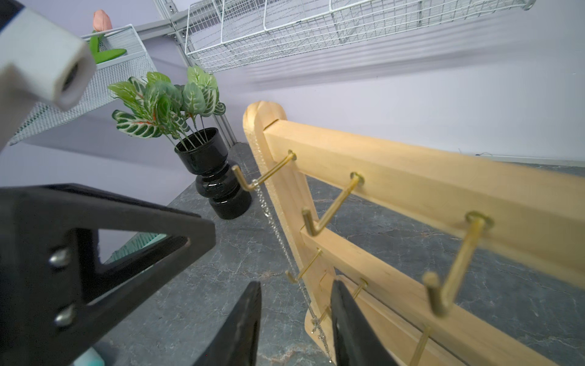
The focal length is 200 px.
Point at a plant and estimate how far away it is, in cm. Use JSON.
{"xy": [161, 103], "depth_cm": 33.8}
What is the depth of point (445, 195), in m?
0.063
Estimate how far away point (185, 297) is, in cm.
36.3
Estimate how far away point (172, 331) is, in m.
0.327
